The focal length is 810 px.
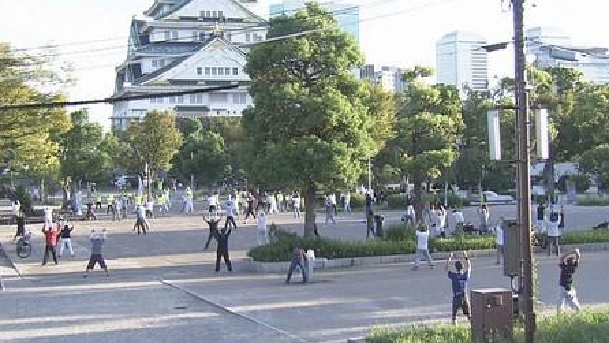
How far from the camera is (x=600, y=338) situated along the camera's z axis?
34.5 feet

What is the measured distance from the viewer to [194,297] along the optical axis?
1879 centimetres

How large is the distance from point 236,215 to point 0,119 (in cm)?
1950

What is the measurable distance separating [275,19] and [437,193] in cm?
2920

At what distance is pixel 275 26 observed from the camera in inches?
967

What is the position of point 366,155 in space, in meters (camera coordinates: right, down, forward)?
(1.84, -0.49, 24.07)

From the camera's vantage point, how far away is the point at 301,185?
2358cm

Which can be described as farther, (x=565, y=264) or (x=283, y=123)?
(x=283, y=123)

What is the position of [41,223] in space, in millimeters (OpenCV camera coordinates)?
(-14159, 2784, 44525)

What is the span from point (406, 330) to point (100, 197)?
54.2 m

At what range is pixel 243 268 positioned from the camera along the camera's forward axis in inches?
941

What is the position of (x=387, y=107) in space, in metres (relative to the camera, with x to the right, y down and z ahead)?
(4.78, -3.72, 46.89)

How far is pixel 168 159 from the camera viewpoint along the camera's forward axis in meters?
61.2

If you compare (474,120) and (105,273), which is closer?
(105,273)

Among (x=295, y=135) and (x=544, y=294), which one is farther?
(x=295, y=135)

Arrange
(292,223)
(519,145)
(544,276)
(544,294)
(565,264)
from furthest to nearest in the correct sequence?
(292,223)
(544,276)
(544,294)
(565,264)
(519,145)

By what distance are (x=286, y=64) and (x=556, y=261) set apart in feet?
32.6

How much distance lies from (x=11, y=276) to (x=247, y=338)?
503 inches

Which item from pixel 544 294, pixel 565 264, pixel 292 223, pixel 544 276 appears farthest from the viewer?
pixel 292 223

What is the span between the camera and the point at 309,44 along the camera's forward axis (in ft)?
77.7

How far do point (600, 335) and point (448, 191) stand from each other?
42262mm

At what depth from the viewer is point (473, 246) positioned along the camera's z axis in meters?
26.0

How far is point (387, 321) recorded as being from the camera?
14.9 meters
